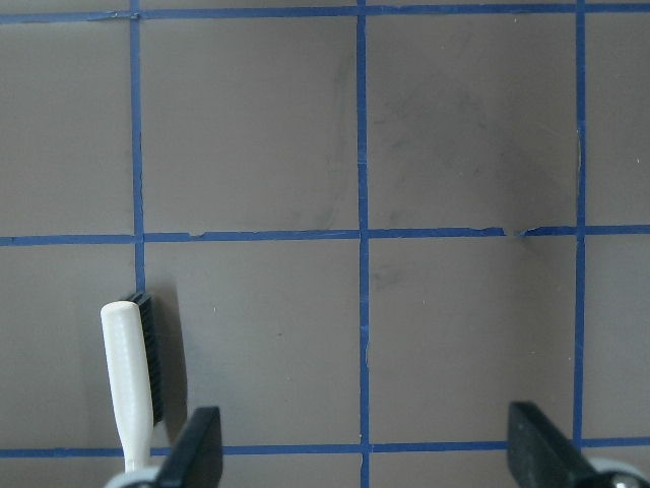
**Question:** Please compute the straight-line distance between the spot at pixel column 467, row 154 and the spot at pixel column 258, row 71. Report lengths in cm. Round it.
**Answer:** 24 centimetres

**Question:** Estimate the distance from the camera to the spot at pixel column 496, row 126. Report lengths in cm. Round it.
**Answer:** 51 centimetres

**Question:** What's the z-distance of the spot at pixel column 467, row 154 from the camera? Report lengths in cm. Round it.
**Answer:** 51 centimetres

**Question:** distance camera the spot at pixel column 258, row 71
Report lengths in cm. Round it.
**Answer:** 50 centimetres

**Question:** Tell me how far into the scene the spot at pixel column 554, row 263 sits, measured from the camera. Report lengths in cm. Round it.
**Answer:** 51 centimetres

**Question:** Depth estimate for the spot at pixel column 325, row 24, please. Report lengths in cm. Round it.
**Answer:** 50 centimetres

**Question:** please estimate depth for the spot at pixel column 531, row 304
Report lengths in cm. Round it.
**Answer:** 51 centimetres

